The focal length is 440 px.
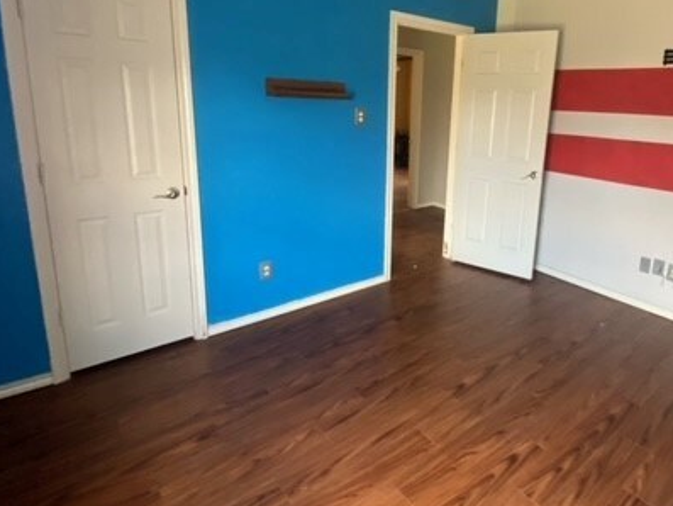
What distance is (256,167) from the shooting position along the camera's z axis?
2.68 meters

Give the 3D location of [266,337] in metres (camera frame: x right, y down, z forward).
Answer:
(-0.37, 0.47, 2.81)

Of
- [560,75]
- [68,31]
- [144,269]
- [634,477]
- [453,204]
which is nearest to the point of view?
[634,477]

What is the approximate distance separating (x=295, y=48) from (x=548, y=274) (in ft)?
8.66

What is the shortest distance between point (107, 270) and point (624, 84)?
11.0 feet

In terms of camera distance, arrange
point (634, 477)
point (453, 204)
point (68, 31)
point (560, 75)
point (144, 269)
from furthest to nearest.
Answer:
point (453, 204), point (560, 75), point (144, 269), point (68, 31), point (634, 477)

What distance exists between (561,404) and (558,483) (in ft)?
1.56

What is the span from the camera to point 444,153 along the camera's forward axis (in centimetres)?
518

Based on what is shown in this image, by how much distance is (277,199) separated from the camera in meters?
2.82

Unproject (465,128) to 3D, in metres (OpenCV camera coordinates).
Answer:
(1.10, -1.06, 3.49)

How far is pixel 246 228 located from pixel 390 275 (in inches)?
52.5

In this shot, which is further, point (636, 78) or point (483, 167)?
point (483, 167)

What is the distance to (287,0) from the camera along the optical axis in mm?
2453

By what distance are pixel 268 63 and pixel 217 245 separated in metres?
1.08

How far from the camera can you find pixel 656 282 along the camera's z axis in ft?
9.06

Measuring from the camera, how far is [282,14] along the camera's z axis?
2463 millimetres

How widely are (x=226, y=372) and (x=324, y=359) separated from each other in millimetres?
500

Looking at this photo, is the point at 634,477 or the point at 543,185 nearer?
the point at 634,477

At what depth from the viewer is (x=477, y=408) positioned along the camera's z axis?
6.90 ft

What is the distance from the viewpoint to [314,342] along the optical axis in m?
2.73

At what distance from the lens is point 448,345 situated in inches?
103

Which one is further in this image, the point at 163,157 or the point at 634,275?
the point at 634,275

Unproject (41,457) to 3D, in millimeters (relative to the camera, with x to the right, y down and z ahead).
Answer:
(-1093, 758, 2047)
